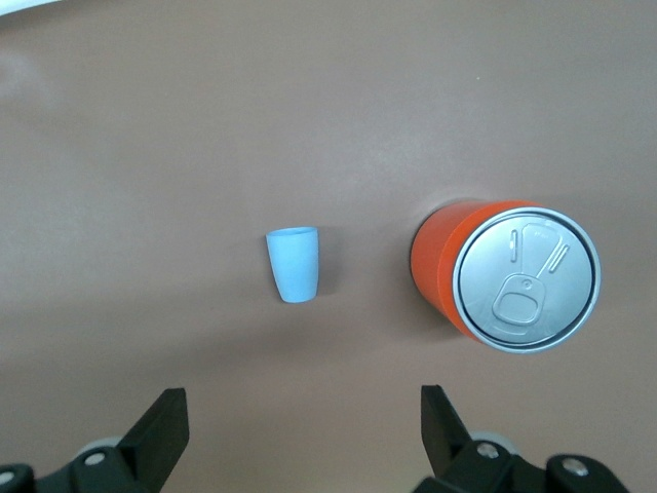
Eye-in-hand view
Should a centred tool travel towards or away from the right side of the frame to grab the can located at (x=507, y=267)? Towards
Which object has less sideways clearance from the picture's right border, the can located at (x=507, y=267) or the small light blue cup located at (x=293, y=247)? The can
